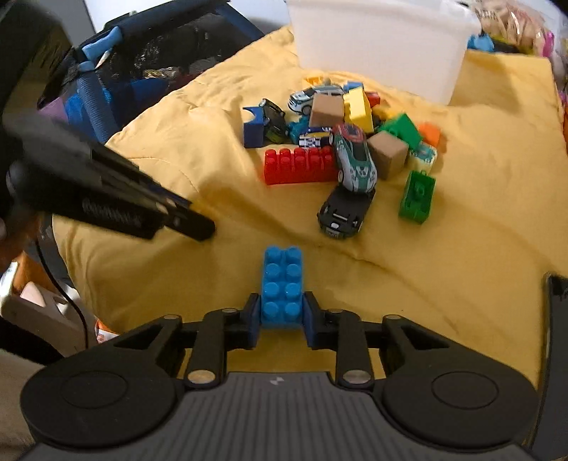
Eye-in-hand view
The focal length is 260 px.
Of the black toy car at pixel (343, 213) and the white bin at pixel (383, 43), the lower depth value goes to the black toy car.
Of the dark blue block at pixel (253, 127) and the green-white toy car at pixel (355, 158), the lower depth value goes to the green-white toy car.
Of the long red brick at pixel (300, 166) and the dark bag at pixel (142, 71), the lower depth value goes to the long red brick.
